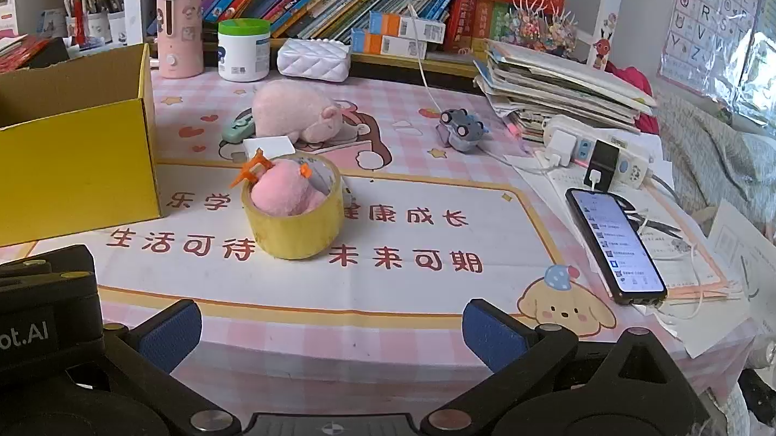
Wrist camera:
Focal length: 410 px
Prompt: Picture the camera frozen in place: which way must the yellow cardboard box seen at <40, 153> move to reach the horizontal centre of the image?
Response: right

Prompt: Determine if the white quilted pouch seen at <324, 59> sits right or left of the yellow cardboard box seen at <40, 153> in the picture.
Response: right

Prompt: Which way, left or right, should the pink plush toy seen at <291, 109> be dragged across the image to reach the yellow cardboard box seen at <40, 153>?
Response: left

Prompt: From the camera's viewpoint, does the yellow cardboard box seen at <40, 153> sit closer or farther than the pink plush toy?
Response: closer

